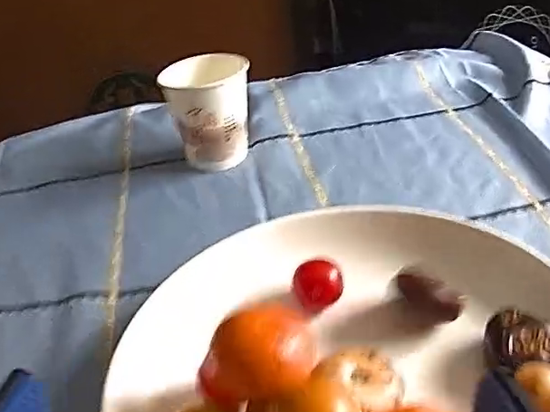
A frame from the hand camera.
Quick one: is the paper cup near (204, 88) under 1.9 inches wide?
Nope
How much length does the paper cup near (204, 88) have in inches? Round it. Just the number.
4
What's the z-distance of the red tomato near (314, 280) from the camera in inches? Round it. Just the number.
12
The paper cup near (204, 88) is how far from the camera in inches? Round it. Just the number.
17
